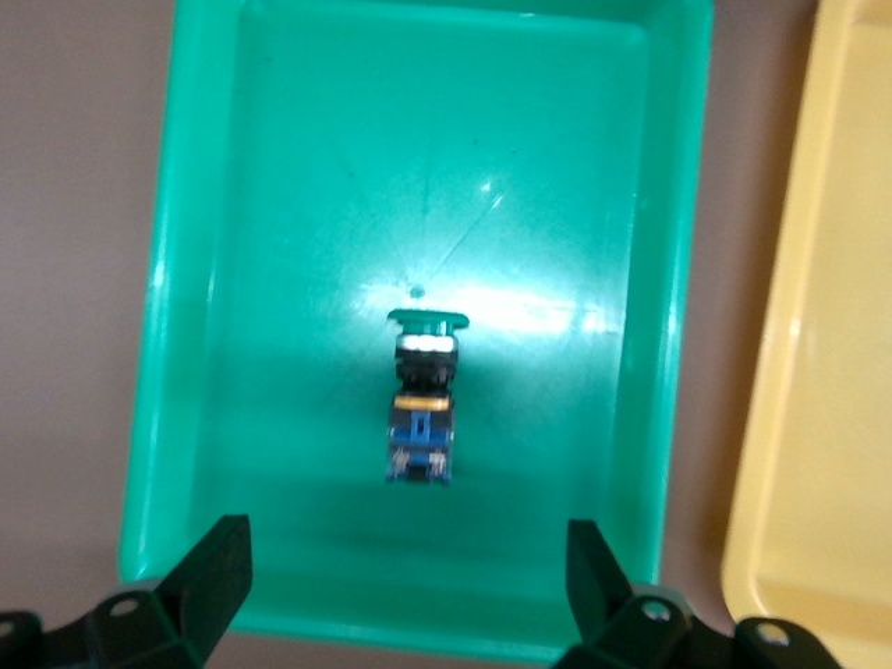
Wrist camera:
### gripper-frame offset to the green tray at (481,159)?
2.8 cm to the right; 13.6 cm up; 12.7 cm forward

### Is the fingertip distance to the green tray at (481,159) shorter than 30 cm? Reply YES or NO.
YES

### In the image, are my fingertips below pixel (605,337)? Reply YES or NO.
YES

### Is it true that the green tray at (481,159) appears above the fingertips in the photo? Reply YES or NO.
YES

